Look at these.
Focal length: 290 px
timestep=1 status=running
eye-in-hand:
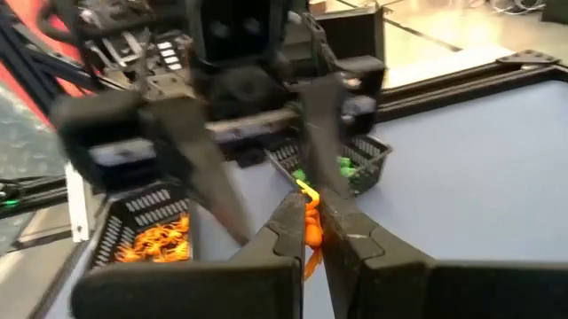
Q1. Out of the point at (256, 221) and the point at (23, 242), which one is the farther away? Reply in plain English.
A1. Of the point at (256, 221) and the point at (23, 242), the one with the larger depth is the point at (23, 242).

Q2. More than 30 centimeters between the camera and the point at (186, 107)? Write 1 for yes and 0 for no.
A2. 0

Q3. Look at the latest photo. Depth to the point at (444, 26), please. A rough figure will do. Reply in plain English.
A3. The distance between the lens and the point at (444, 26) is 310 centimeters.

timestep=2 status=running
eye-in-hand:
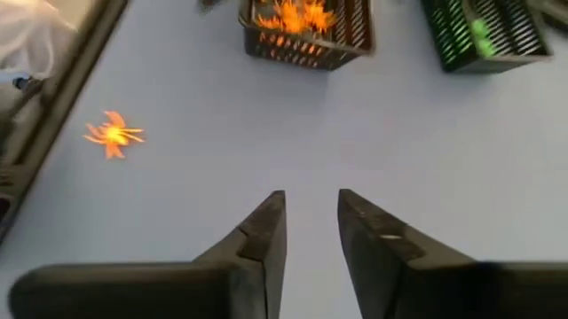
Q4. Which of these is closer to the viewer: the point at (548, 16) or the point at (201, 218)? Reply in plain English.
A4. The point at (548, 16) and the point at (201, 218) differ in depth, and the closer of them is the point at (201, 218).

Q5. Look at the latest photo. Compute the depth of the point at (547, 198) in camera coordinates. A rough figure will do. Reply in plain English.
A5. Relative to the camera, the point at (547, 198) sits at a depth of 33 centimeters.

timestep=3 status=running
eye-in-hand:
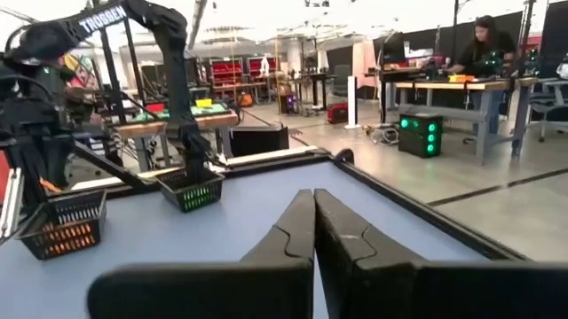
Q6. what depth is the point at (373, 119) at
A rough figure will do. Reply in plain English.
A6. From the lens, the point at (373, 119) is about 464 centimeters away.

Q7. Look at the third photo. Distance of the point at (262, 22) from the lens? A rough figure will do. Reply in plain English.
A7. From the lens, the point at (262, 22) is about 444 centimeters away.

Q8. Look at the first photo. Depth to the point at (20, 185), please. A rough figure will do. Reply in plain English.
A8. The scene depth at the point at (20, 185) is 53 centimeters.

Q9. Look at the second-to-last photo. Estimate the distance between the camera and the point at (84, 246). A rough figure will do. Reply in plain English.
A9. The point at (84, 246) sits 18 centimeters from the camera.

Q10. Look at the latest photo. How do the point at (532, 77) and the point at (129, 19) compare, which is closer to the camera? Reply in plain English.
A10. Of the two, the point at (532, 77) and the point at (129, 19), the one nearest the camera is the point at (129, 19).

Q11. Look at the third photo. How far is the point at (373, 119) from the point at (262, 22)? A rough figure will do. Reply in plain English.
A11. Measured in 3D, the distance from the point at (373, 119) to the point at (262, 22) is 230 centimeters.

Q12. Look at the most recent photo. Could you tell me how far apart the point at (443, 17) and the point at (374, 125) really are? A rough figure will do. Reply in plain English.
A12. The actual distance between the point at (443, 17) and the point at (374, 125) is close to 161 centimeters.

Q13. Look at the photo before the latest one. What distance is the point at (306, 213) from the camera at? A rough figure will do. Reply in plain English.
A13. The camera sees the point at (306, 213) at a depth of 24 centimeters.

